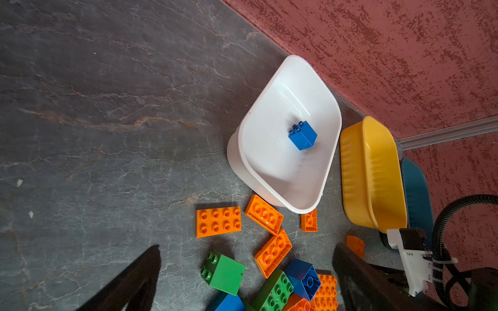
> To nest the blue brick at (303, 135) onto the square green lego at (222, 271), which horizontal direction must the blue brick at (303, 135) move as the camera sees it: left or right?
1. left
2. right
1
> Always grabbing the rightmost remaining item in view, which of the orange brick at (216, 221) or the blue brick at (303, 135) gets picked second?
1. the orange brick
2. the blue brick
1
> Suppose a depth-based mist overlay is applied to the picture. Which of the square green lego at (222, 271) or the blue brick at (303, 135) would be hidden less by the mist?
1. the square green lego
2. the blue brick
1
